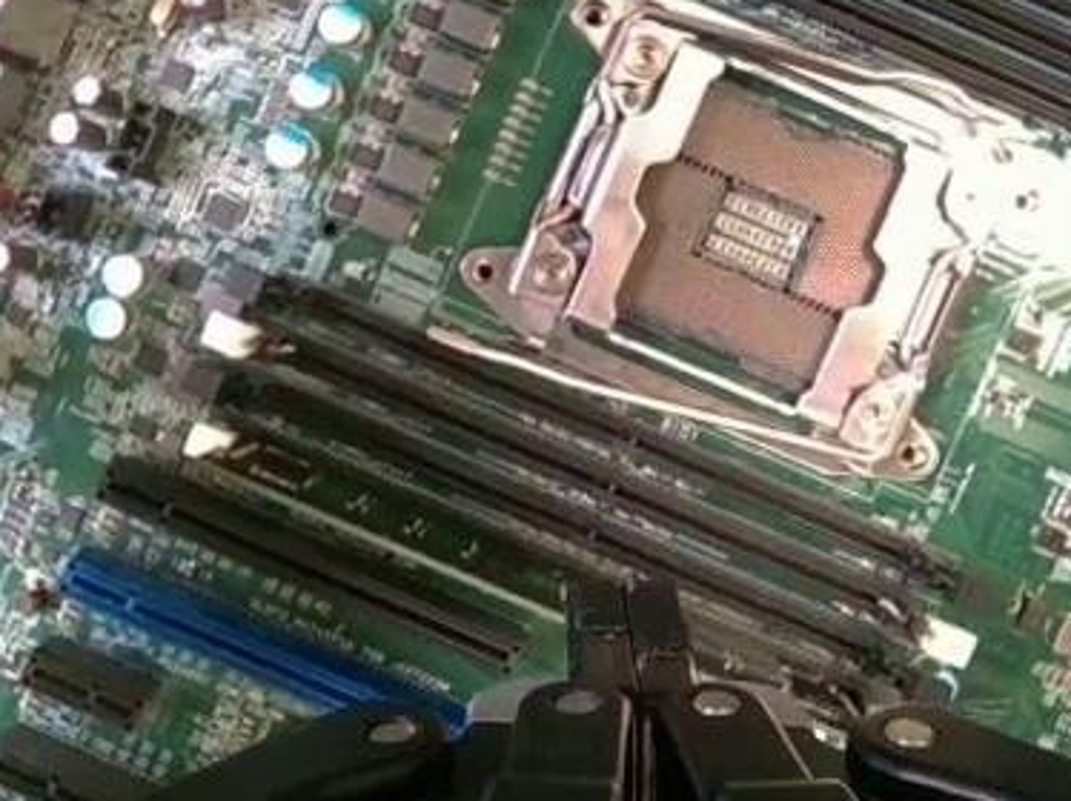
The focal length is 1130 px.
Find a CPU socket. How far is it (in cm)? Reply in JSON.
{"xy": [760, 230], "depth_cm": 22.4}
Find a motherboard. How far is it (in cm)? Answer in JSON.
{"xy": [582, 144], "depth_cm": 22.1}
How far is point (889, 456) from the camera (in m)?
0.23
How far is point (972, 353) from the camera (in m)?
0.22
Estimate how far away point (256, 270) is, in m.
0.21
